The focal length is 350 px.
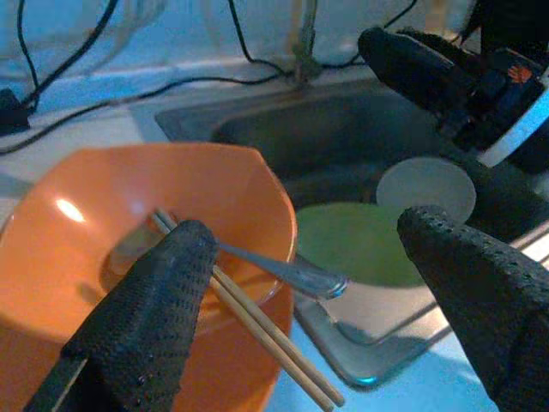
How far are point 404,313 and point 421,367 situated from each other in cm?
3.8

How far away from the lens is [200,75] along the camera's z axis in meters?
0.54

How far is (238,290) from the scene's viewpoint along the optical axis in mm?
192

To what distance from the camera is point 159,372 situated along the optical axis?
6.5 centimetres

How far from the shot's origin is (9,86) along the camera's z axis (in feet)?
1.36

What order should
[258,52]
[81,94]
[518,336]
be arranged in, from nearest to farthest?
[518,336], [81,94], [258,52]

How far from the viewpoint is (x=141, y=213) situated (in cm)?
28.3

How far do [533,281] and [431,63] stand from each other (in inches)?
6.62

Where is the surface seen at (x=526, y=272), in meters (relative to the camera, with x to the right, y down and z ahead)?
(0.048, 0.013, 0.065)

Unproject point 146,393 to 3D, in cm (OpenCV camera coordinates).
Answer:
(-2.3, 3.4, 6.2)

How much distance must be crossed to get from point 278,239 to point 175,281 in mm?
145

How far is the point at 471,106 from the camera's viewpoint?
19.7cm

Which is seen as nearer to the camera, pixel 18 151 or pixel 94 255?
pixel 94 255

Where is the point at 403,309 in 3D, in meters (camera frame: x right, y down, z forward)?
(0.095, 0.077, 0.256)

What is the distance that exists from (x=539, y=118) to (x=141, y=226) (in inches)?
10.76

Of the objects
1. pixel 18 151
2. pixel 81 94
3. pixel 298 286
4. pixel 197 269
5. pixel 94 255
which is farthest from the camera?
pixel 81 94

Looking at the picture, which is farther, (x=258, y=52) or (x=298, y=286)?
(x=258, y=52)

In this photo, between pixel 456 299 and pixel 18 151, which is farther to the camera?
pixel 18 151

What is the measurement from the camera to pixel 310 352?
0.746 ft

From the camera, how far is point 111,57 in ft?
1.52

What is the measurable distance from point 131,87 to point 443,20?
0.61 m

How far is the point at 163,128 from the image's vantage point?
43.5 cm

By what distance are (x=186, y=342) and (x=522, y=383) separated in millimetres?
66
